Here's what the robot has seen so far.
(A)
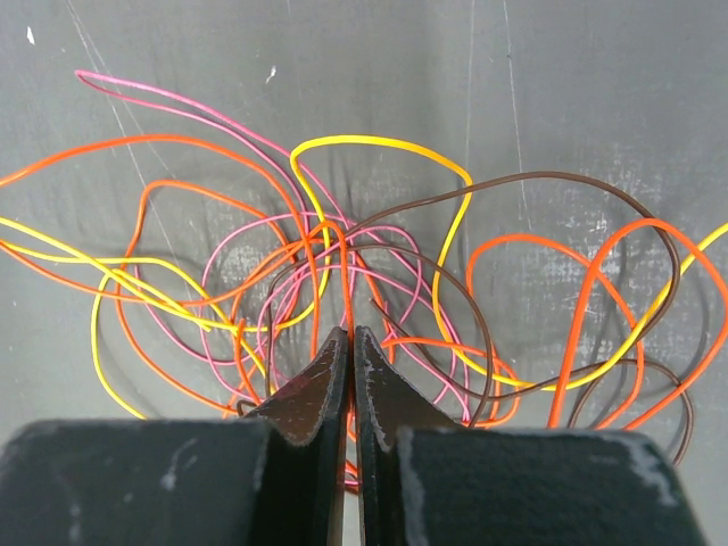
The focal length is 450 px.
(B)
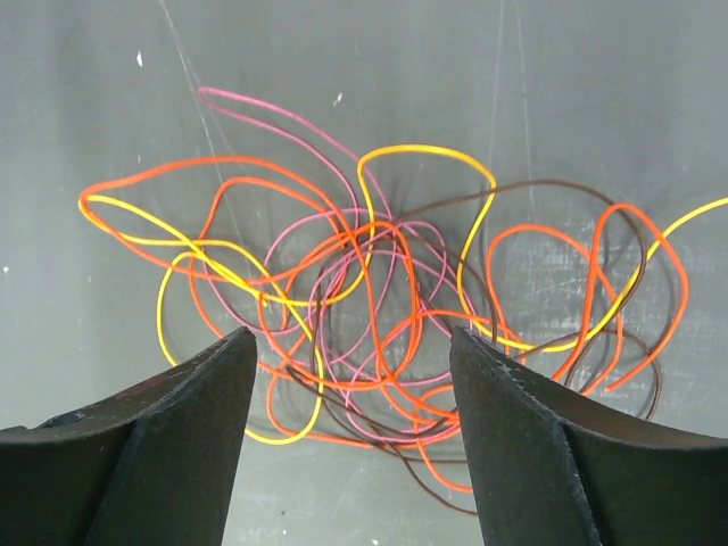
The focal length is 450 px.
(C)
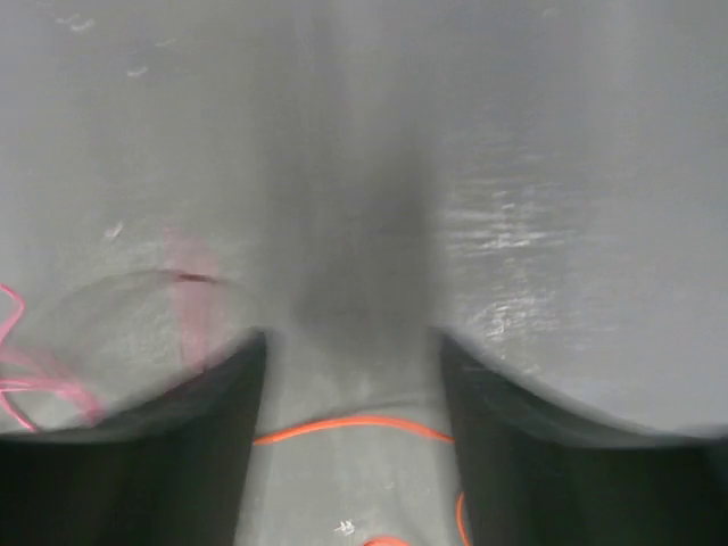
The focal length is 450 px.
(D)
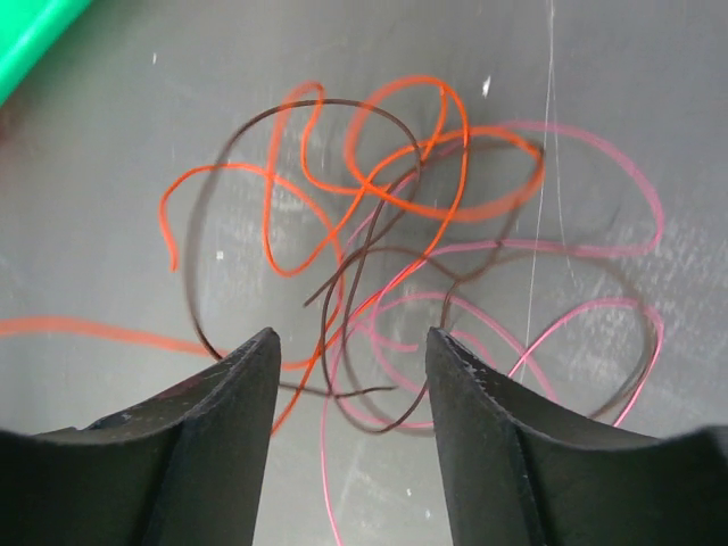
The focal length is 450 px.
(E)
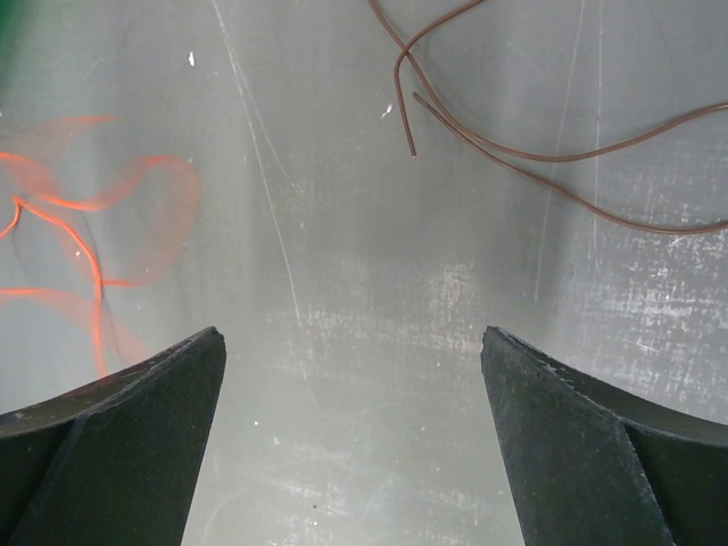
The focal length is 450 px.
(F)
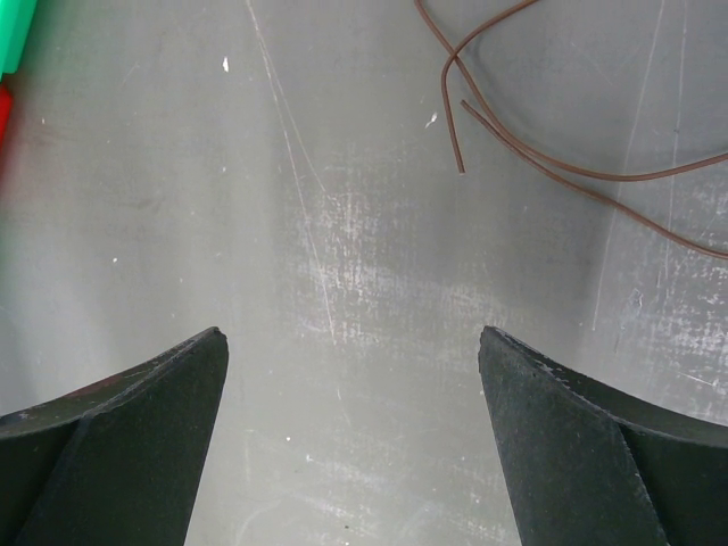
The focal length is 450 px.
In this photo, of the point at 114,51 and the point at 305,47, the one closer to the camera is the point at 305,47.
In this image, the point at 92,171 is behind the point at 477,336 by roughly 9cm.
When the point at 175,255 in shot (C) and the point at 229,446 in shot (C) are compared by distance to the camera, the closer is the point at 229,446 in shot (C).
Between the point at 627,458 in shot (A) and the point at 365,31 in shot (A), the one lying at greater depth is the point at 365,31 in shot (A).
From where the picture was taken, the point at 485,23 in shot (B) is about 20cm away.
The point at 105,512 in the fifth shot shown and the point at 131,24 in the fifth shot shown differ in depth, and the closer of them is the point at 105,512 in the fifth shot shown.
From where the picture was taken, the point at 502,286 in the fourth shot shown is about 20cm away.
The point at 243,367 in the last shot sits 27cm from the camera.
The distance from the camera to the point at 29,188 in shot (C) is 15cm.
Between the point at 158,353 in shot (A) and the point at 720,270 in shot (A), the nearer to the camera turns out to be the point at 720,270 in shot (A).
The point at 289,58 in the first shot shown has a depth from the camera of 17cm.
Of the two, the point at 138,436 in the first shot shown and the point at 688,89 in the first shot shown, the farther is the point at 688,89 in the first shot shown.
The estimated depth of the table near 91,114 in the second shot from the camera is 25cm.
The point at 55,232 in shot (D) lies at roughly 28cm from the camera.
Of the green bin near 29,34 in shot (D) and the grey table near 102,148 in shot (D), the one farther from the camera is the grey table.
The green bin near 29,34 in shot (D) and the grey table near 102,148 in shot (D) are 6cm apart.
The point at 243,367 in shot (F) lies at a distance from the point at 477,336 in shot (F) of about 15cm.
